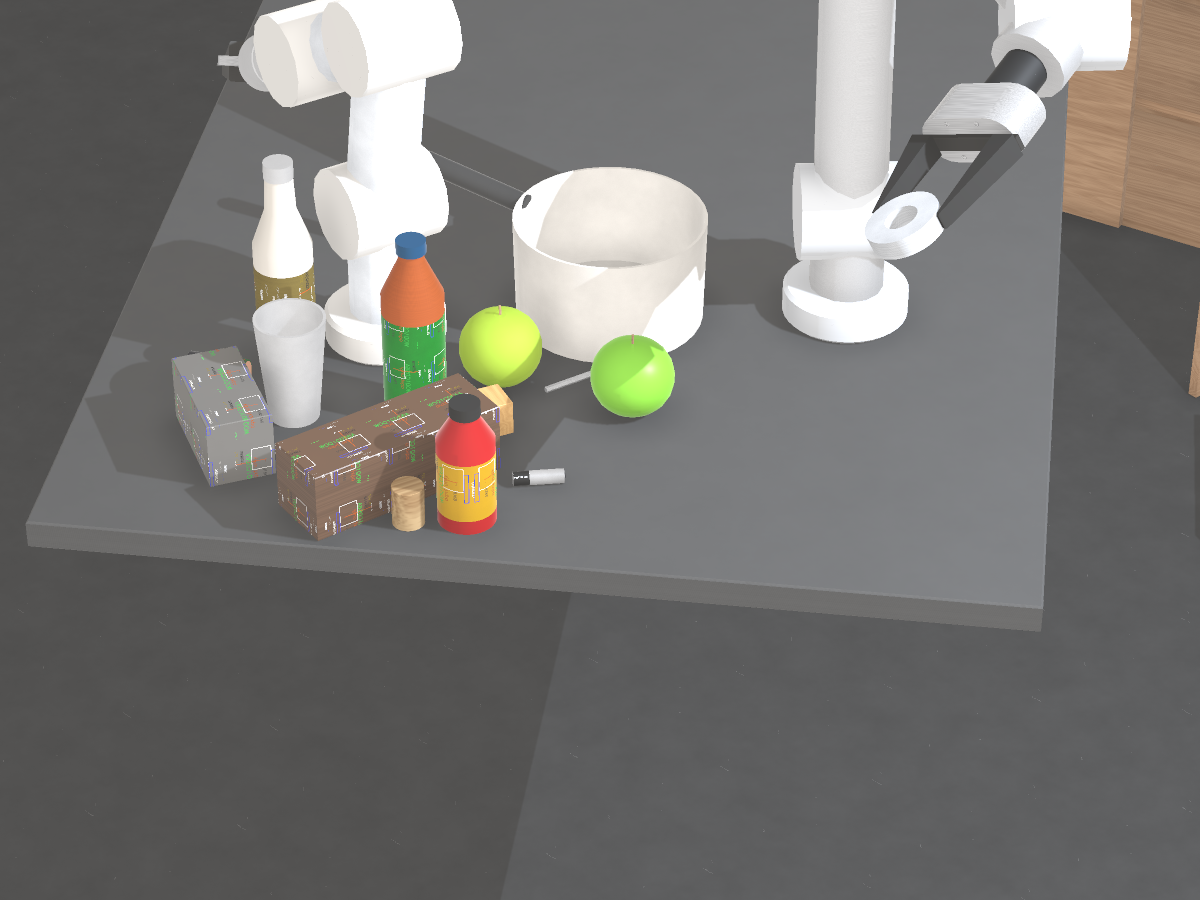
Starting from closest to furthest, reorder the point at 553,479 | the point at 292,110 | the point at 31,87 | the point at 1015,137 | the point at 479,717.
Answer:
the point at 1015,137
the point at 553,479
the point at 292,110
the point at 479,717
the point at 31,87

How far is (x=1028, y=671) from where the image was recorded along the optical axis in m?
4.399

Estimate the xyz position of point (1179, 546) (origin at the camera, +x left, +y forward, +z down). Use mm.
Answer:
(-770, 4617, 128)

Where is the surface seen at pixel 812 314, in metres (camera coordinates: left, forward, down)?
(-0.217, 3.552, -0.138)

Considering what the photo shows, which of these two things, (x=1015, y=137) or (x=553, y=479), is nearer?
(x=1015, y=137)

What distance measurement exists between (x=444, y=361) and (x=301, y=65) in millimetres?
321

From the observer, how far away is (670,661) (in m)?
4.413

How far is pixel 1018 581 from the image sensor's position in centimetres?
323.5

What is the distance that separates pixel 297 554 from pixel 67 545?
0.736 ft

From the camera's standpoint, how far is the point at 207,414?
3.331 m

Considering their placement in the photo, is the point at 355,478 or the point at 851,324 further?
the point at 851,324

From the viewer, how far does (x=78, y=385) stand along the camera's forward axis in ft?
16.136

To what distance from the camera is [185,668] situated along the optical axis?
4.398m

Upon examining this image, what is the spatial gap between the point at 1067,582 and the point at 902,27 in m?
0.840

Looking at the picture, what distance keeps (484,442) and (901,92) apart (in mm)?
962

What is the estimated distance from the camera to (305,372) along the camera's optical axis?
3394 mm

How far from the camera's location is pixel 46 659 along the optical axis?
4.412 m
